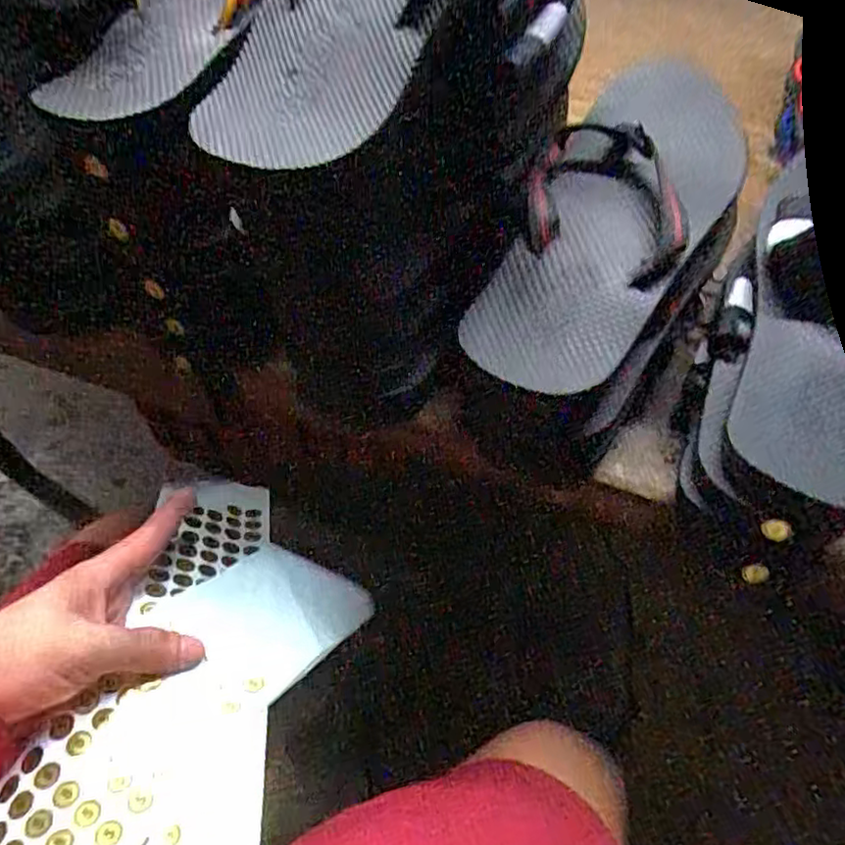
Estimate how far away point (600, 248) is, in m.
0.337
